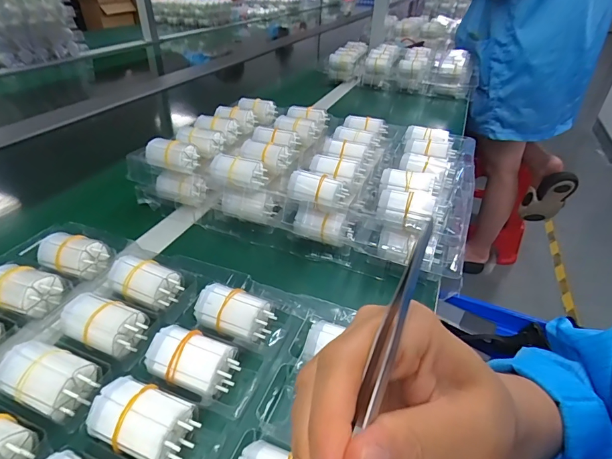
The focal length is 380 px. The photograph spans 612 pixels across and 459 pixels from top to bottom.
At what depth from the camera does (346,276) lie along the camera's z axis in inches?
16.11

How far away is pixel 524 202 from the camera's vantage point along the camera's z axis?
50.25 inches

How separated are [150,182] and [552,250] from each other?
161.0 cm

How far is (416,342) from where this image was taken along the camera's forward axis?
0.147 m

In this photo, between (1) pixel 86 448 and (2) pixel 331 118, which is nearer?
(1) pixel 86 448

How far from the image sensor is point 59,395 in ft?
0.828

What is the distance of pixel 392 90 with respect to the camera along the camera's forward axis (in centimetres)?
96.4

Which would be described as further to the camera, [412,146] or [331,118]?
[331,118]

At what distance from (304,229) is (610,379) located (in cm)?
28.6

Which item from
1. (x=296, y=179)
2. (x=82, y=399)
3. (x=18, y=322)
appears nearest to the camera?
(x=82, y=399)

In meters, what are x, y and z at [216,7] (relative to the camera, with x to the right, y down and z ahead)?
(-0.394, -0.982, 1.665)

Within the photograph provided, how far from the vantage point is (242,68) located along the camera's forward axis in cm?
203.8

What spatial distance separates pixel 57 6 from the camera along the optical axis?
1069 mm

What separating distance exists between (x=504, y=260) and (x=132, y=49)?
63.24 inches

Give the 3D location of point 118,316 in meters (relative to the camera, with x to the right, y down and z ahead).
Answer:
(-0.147, 0.069, 0.296)

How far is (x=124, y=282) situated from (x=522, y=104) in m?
1.195

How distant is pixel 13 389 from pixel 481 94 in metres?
1.242

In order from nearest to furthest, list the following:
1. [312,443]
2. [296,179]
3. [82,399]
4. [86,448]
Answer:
[312,443] → [86,448] → [82,399] → [296,179]

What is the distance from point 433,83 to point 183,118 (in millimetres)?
1842

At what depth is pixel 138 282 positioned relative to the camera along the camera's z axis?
334 mm

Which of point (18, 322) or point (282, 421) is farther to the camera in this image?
point (18, 322)

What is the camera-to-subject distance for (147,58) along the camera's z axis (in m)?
1.387

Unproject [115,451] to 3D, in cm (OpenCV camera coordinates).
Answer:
(-11.6, 13.5, 23.0)
